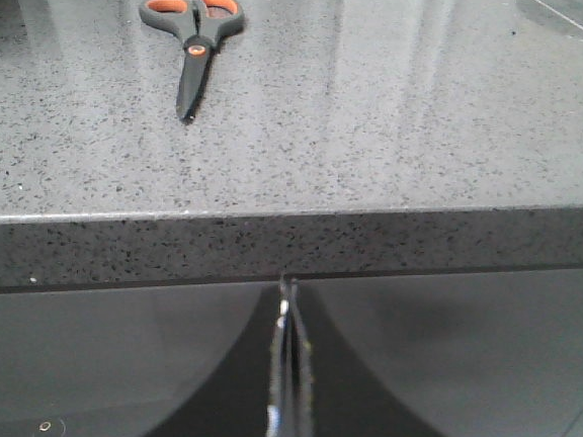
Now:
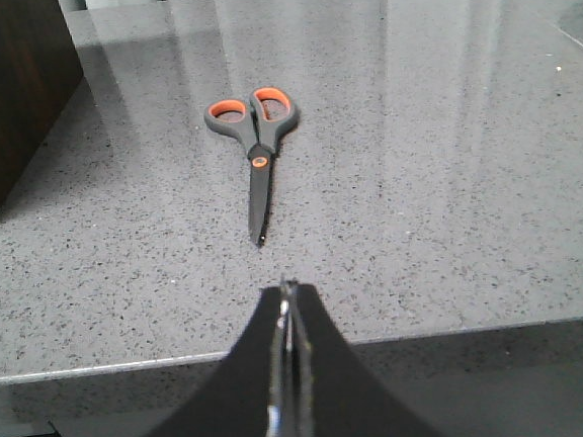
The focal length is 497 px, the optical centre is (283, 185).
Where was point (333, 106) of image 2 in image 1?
[284, 19]
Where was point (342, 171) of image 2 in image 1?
[288, 71]
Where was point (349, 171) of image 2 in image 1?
[296, 71]
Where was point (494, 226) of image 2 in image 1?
[444, 126]
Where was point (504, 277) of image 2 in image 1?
[452, 168]
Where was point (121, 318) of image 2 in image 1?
[7, 173]
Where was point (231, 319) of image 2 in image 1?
[142, 183]
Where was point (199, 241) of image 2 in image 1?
[116, 113]
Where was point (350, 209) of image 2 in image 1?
[293, 102]
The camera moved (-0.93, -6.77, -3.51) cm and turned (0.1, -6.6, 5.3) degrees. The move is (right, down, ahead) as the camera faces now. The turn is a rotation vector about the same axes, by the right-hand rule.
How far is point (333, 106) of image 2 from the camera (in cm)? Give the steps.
Same point in image 1: (284, 19)
Lens distortion: small
With the camera's turn undone = (284, 19) rotated by (-0.1, 6.6, -5.3) degrees = (326, 17)
Parallax in y = 17 − 106 = -89 px
Pixels from centre = 17 − 185 = -168 px
Depth = (focal length × move down − pixels from centre × move ahead) / parallax = (497 × (-6.77) − (-168) × (-3.51)) / (-89) = (-3364.69 − 589.68) / (-89) = -3954.37 / (-89) = 44.4 cm
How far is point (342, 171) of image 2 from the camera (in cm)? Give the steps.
Same point in image 1: (288, 71)
Lens distortion: small
With the camera's turn undone = (288, 71) rotated by (-0.1, 6.6, -5.3) degrees = (335, 69)
Parallax in y = 69 − 171 = -102 px
Pixels from centre = 69 − 185 = -116 px
Depth = (focal length × move down − pixels from centre × move ahead) / parallax = (497 × (-6.77) − (-116) × (-3.51)) / (-102) = (-3364.69 − 407.16) / (-102) = -3771.85 / (-102) = 37.0 cm
